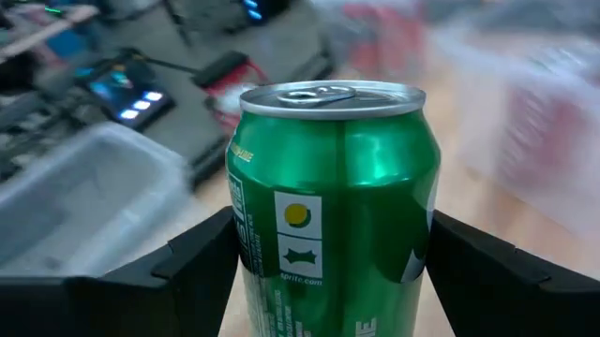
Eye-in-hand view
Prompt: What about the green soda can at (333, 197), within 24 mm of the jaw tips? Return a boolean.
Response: False

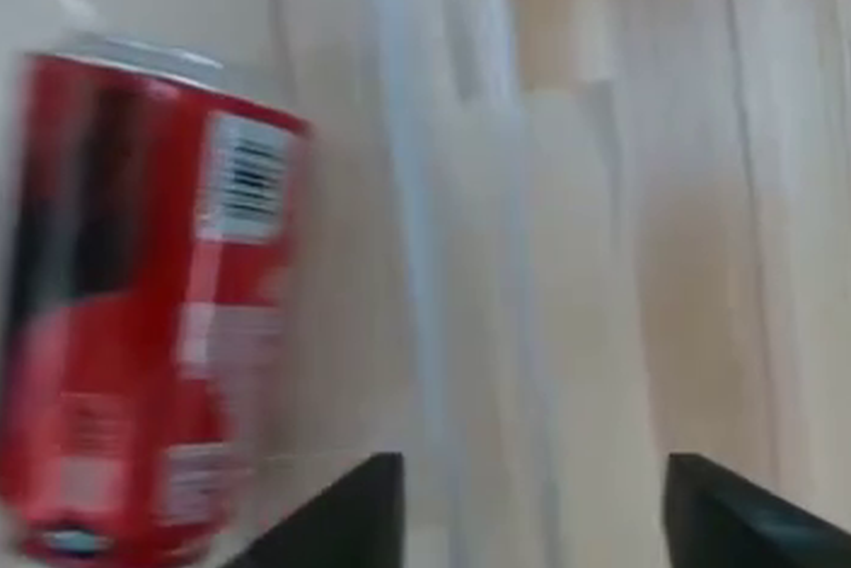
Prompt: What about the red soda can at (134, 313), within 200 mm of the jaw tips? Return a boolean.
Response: True

